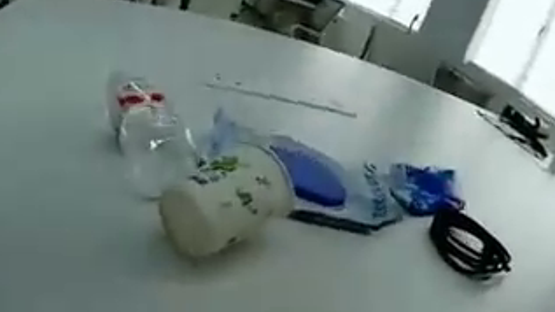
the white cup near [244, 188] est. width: 5.7 cm
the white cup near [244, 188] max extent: 9.9 cm
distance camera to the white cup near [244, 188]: 25.3 cm
